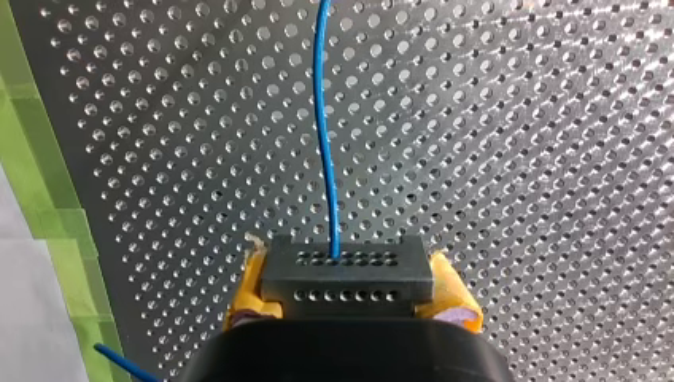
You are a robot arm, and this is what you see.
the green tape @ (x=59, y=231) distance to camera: 40.8 centimetres.
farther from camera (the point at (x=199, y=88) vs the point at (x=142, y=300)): The point at (x=142, y=300).
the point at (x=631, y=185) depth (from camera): 39.6 centimetres.
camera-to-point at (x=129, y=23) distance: 34.1 centimetres.
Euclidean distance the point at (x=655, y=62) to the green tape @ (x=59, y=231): 49.2 centimetres.
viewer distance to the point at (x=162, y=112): 36.7 centimetres.
